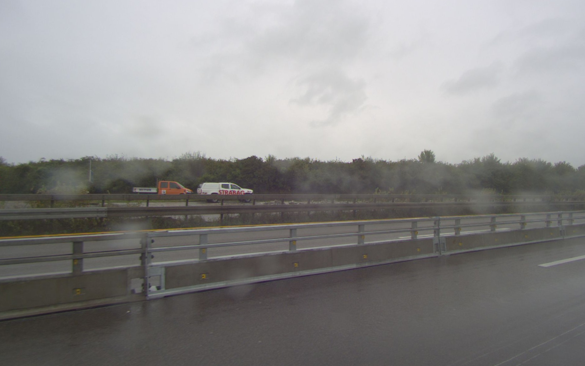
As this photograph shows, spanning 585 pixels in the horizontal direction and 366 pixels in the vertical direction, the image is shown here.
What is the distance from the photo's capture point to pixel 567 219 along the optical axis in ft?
34.2

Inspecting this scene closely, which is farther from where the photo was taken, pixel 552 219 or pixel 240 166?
pixel 240 166

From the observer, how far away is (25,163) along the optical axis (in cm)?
4479

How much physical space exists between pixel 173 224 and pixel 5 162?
54.2 metres

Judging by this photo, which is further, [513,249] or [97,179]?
[97,179]

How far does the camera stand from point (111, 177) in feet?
140

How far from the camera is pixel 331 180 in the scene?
153 feet

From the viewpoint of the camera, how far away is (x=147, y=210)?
11108 millimetres

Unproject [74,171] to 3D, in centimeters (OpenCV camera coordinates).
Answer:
(-2923, -145, 4413)

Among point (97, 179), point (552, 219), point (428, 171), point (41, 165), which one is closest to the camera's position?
point (552, 219)

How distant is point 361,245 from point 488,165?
227ft

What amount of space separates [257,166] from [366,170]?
1699cm

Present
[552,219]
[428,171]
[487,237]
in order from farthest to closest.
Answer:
[428,171] > [552,219] > [487,237]

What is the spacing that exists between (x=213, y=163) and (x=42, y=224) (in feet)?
114

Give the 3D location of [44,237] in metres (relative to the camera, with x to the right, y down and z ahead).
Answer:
(-6.54, 1.37, 8.67)

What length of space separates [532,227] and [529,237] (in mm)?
835

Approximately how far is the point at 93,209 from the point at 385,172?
1736 inches

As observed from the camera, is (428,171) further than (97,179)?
Yes

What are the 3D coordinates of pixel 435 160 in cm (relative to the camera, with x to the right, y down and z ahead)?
(2712, -412, 6002)

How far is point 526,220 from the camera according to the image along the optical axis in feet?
29.3

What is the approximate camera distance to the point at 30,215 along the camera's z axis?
9596 millimetres

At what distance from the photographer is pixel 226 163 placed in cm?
4386

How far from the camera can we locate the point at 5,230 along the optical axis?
31.2ft
